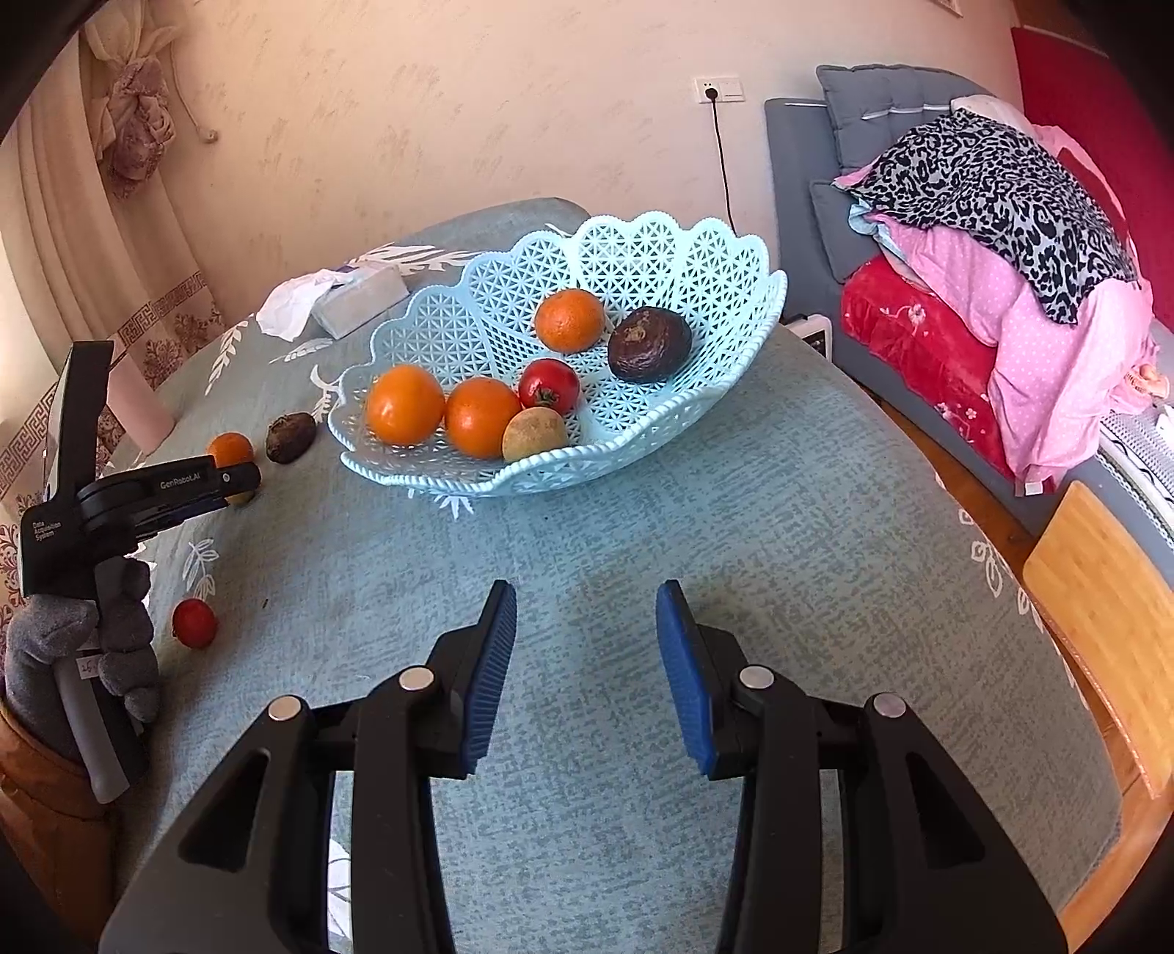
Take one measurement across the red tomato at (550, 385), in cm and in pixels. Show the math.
Real size ≈ 2.8 cm
Endpoints: (520, 379), (580, 391)
Size in pixels = sqrt((580 - 520)^2 + (391 - 379)^2) = 61 px
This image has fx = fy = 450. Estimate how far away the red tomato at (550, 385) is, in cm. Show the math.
Distance from the camera = focal length * real size / size in pixels = 450 * 2.8 / 61 = 20.7 cm
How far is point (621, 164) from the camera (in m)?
1.02
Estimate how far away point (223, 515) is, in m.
0.24
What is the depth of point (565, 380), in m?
0.20
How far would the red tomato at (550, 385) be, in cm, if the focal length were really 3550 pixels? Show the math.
Distance from the camera = focal length * real size / size in pixels = 3550 * 2.8 / 61 = 163.0 cm
